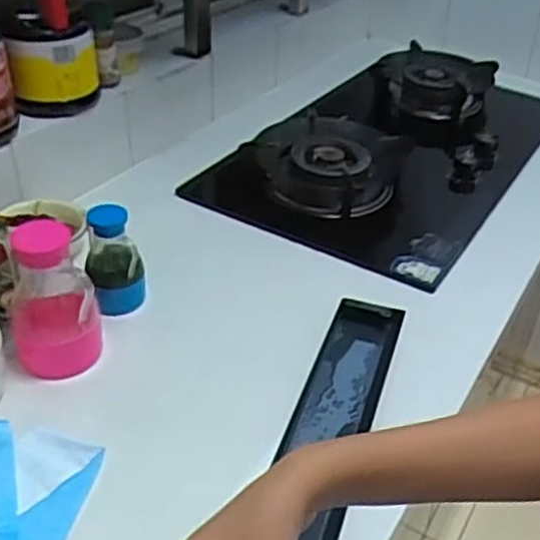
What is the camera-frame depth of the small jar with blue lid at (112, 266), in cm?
78.0
